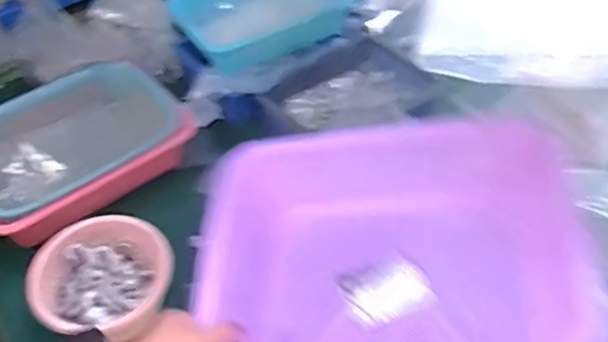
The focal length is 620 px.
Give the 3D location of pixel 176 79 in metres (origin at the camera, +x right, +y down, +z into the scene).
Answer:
(-0.212, -0.152, 1.009)

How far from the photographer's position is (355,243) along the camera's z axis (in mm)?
616

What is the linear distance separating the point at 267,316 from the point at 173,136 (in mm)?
331

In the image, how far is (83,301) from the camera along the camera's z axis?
2.297 feet

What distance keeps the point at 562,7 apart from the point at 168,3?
624 mm

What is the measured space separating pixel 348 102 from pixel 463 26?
0.393 m

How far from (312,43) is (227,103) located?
0.557ft

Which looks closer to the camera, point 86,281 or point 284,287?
point 284,287

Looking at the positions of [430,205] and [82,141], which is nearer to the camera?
[430,205]

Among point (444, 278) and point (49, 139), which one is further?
point (49, 139)

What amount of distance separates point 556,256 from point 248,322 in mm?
291

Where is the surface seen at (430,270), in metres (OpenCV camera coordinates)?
(0.121, 0.095, 0.618)

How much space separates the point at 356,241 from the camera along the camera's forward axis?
615 mm

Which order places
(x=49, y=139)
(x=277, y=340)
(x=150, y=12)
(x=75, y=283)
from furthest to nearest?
(x=150, y=12) > (x=49, y=139) > (x=75, y=283) > (x=277, y=340)

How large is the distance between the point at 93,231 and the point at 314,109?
39.4 cm

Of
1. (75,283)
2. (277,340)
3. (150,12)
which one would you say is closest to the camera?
(277,340)

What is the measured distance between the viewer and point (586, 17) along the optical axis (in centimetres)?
57.5

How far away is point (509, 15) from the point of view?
0.584m

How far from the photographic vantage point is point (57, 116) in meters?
0.867

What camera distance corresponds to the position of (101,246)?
72.9 cm

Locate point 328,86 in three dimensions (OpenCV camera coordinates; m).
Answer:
(0.039, -0.134, 0.984)

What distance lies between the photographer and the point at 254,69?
0.943m

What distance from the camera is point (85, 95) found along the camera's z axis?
34.86 inches
